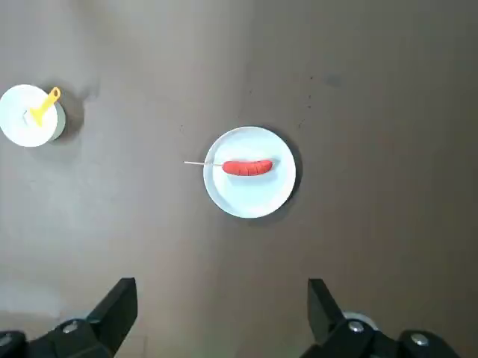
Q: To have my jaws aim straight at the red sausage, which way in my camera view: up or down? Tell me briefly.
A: Up, in the image.
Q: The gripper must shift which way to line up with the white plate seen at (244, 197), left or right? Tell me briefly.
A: My answer: right.
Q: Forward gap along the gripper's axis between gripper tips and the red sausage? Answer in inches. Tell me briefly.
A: 16.4 in forward.
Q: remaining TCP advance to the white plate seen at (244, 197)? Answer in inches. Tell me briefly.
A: Approximately 17.5 in.
